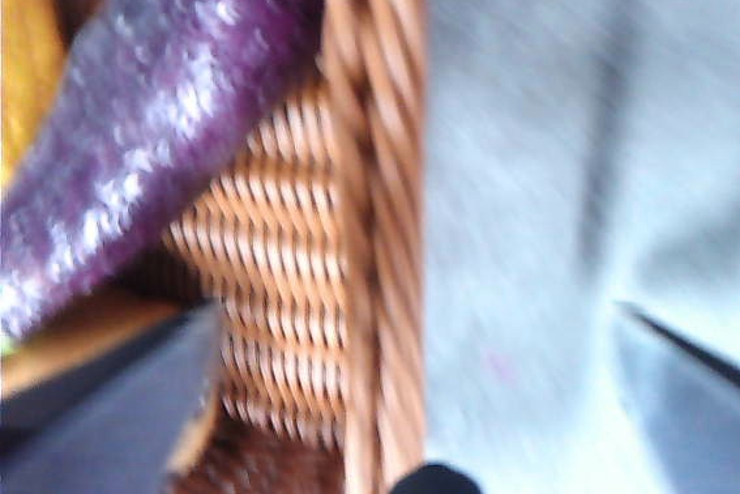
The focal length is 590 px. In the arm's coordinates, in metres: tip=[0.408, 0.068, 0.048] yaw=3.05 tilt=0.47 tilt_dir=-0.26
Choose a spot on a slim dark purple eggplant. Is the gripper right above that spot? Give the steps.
Slim dark purple eggplant: pixel (145, 110)
Where the gripper would land: (487, 256)
Error right in the image ≈ -0.056 m
Error up in the image ≈ 0.044 m
Image right, in the arm's axes = (cos(yaw), sin(yaw)) = (cos(3.05), sin(3.05)) = (-0.996, 0.091)
Image up, in the arm's axes = (-sin(yaw), cos(yaw)) = (-0.091, -0.996)
Move = error right × image right + error up × image up = -0.056 × (-0.996, 0.091) + 0.044 × (-0.091, -0.996) = (0.052, -0.049) m
Target = tip + move = (0.408, 0.068) + (0.052, -0.049) = (0.460, 0.019) m
Length of the move = √(0.052² + (-0.049)²) = 0.071 m
Lined up (within 0.02 m)? 0.071 ≥ 0.02, so no
